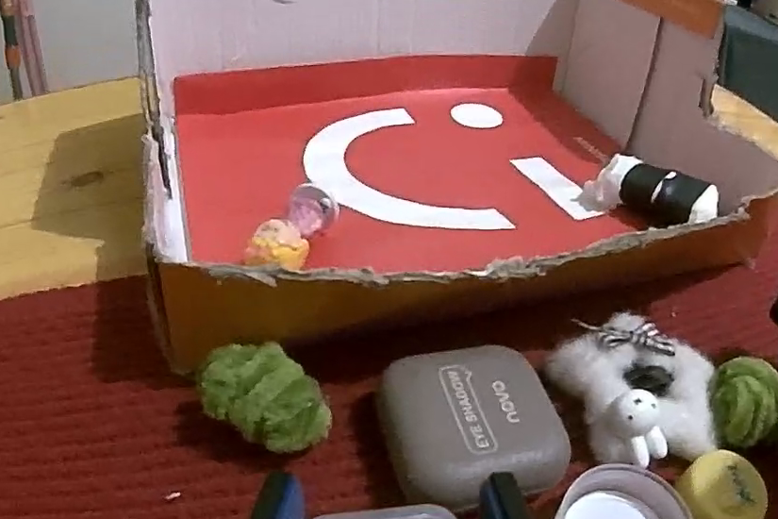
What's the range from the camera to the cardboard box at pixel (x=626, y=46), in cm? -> 30.5 cm
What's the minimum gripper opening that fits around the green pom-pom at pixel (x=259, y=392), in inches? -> 1.0 in
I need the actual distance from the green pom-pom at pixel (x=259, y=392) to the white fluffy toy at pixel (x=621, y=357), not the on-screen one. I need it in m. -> 0.116 m
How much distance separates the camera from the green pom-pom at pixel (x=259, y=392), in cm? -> 14.6 cm
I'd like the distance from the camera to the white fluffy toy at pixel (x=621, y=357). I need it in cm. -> 18.0 cm
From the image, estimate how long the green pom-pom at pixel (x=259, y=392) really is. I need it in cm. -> 3.9 cm
